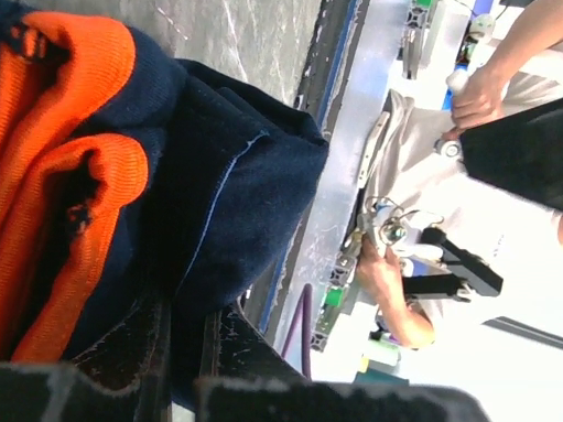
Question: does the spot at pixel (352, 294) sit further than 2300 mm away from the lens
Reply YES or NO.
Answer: NO

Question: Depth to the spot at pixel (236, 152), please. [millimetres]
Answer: 94 mm

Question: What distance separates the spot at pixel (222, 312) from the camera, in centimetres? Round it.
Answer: 10 cm

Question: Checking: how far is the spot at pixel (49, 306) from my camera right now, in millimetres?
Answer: 70 mm

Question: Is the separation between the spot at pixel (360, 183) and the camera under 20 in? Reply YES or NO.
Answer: NO

